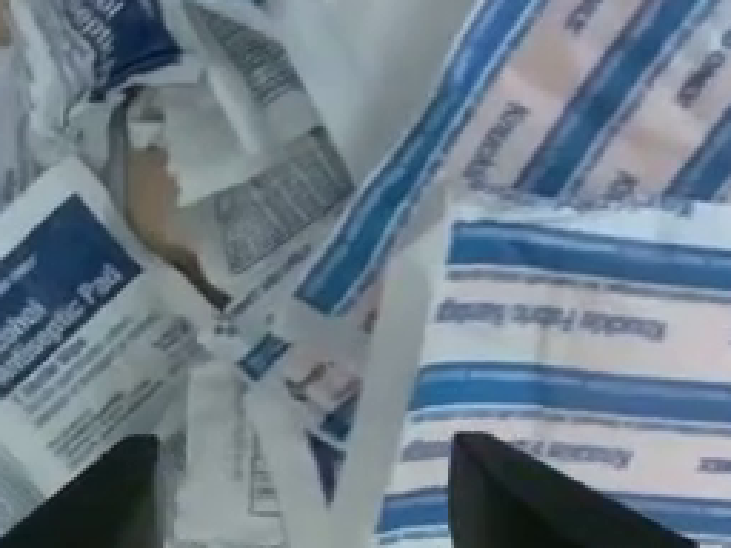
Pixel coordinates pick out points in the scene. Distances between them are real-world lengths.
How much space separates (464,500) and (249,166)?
6.8cm

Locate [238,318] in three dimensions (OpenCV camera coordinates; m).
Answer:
(-0.020, 0.007, 0.145)

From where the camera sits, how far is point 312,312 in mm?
137

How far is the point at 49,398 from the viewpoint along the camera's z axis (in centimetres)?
16.3

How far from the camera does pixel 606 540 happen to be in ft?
0.264

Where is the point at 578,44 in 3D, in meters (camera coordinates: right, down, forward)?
(0.028, -0.030, 0.130)

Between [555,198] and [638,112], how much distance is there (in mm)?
15

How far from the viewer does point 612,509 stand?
8.8 centimetres

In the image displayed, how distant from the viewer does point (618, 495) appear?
5.43 inches

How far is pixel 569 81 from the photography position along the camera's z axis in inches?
5.15

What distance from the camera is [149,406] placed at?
0.540 ft

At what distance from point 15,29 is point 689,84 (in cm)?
10.8

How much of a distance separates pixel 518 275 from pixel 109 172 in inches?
2.96

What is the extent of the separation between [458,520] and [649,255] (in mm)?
48

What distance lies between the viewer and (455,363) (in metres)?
0.132

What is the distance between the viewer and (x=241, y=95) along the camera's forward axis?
146 mm

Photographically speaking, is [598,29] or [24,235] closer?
[598,29]

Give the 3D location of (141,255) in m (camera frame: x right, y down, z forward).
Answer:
(-0.041, -0.003, 0.164)

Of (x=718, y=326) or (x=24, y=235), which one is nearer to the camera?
(x=718, y=326)

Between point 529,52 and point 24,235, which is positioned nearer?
point 529,52

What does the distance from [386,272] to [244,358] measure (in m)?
0.027
